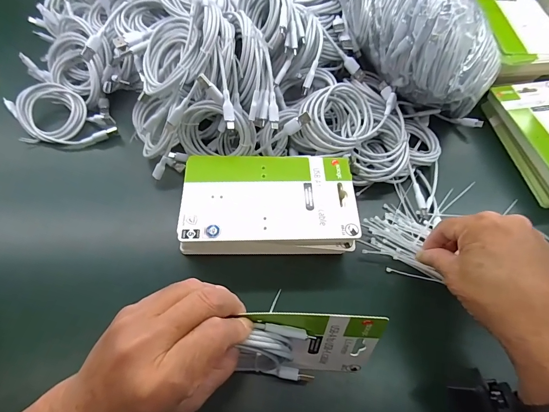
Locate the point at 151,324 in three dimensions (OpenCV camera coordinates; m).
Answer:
(-0.073, 0.071, 0.203)

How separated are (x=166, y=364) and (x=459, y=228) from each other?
0.26m

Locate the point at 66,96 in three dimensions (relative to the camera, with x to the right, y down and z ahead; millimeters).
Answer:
(-278, -146, 453)

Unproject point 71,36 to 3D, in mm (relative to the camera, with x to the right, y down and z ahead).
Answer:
(-273, -229, 457)

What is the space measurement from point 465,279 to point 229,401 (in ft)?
0.75

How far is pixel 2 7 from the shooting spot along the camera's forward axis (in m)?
0.69

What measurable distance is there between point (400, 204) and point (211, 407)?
0.30 metres

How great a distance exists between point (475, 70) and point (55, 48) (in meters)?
0.54

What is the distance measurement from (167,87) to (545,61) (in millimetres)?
497

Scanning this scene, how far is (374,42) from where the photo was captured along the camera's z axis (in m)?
0.42

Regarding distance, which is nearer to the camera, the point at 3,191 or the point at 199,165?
the point at 199,165

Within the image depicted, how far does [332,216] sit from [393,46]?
20.8 cm

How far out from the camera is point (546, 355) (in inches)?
9.04

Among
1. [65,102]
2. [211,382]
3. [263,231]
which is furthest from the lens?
[65,102]

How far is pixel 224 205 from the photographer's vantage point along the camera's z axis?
1.150ft

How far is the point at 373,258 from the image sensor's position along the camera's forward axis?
38.4 centimetres

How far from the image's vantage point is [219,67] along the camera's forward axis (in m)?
0.36

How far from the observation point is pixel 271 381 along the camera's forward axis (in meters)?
0.31

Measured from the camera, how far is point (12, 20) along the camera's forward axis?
2.303ft

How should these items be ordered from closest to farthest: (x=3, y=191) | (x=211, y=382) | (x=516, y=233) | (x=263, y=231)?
(x=211, y=382) → (x=516, y=233) → (x=263, y=231) → (x=3, y=191)

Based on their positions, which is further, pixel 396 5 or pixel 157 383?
pixel 396 5

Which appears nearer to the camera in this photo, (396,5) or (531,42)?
(396,5)

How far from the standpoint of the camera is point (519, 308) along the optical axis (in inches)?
9.52
